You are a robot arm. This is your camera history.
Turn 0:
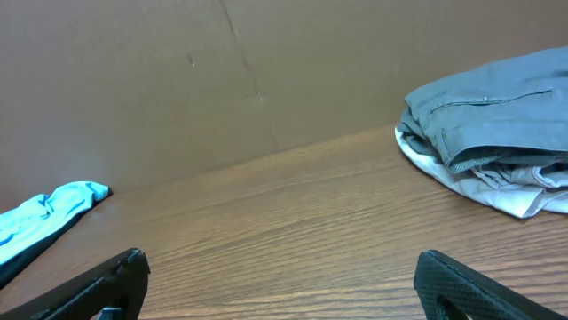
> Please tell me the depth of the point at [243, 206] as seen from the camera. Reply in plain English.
It's about 49 centimeters away.
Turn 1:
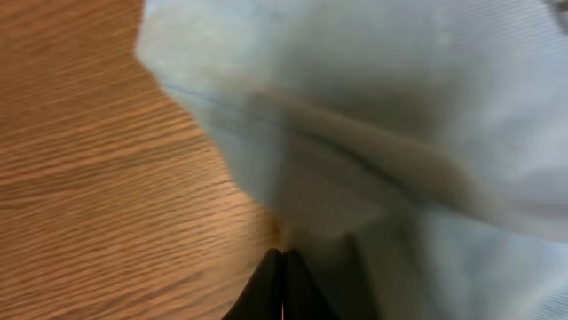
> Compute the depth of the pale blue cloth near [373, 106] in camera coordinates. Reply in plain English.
About 19 centimeters.
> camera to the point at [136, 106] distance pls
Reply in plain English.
Maybe 19 centimeters.
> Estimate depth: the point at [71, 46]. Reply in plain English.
Estimated at 19 centimeters.
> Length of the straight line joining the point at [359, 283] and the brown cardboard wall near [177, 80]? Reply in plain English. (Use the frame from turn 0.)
Straight line: 50 centimeters.
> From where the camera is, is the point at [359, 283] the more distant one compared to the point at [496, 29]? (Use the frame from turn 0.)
no
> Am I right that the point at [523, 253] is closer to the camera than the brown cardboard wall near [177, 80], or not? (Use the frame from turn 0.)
yes
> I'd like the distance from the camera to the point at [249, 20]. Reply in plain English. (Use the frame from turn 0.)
It's 52 centimeters away.
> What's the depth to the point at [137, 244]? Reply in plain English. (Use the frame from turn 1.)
Looks like 20 centimeters.
